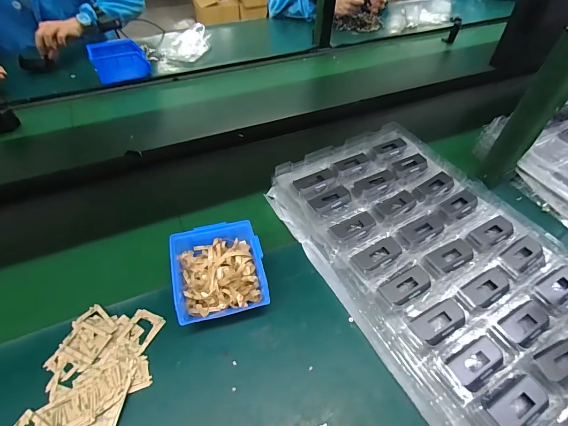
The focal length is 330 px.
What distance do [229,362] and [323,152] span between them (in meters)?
0.398

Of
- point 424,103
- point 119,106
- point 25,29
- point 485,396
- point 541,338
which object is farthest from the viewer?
point 25,29

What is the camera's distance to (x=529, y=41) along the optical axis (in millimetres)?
858

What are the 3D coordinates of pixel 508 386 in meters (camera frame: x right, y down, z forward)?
(0.263, 0.203, 0.389)

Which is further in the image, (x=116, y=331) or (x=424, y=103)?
(x=424, y=103)

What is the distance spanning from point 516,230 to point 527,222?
2.7 cm

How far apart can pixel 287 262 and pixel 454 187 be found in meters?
0.326

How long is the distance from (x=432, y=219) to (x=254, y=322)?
0.326 metres

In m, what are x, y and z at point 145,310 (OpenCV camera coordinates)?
(-0.197, 0.139, 0.474)

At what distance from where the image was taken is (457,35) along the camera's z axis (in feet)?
3.821

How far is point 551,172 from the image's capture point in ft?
2.018

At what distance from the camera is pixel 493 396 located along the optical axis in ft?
1.249

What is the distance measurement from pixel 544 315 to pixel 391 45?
1070 millimetres

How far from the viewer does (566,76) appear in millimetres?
492

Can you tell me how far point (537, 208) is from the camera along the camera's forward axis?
0.634 metres

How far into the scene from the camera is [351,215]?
548 mm

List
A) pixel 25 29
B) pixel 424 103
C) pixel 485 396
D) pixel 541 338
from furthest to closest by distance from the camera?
pixel 25 29, pixel 424 103, pixel 541 338, pixel 485 396

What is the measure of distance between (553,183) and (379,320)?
0.444 m

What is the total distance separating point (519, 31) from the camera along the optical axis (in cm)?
85.1

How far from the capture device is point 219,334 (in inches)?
18.17

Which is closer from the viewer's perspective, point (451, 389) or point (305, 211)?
point (451, 389)

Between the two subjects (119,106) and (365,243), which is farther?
(119,106)

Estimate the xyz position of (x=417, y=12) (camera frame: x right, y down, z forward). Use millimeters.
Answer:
(482, -724, 1197)
